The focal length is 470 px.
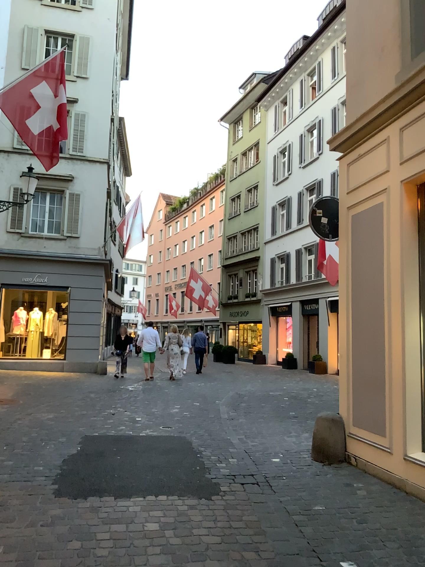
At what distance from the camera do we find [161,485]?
159 inches

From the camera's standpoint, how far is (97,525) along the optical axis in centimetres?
323

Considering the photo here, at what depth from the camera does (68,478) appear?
162 inches

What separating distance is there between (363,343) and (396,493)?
1.46 m

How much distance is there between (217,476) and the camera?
4281mm

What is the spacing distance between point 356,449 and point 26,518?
10.2 ft

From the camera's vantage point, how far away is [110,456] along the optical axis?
475 centimetres

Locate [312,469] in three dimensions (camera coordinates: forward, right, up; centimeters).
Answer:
(449, 96, -183)

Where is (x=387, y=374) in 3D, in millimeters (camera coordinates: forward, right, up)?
(4383, 1635, -902)

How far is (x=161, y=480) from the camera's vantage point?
4.13 m

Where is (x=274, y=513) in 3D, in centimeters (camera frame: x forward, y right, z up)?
(354, 47, -178)

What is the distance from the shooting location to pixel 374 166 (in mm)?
4891

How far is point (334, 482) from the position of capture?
4.18m

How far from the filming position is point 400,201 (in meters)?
4.44
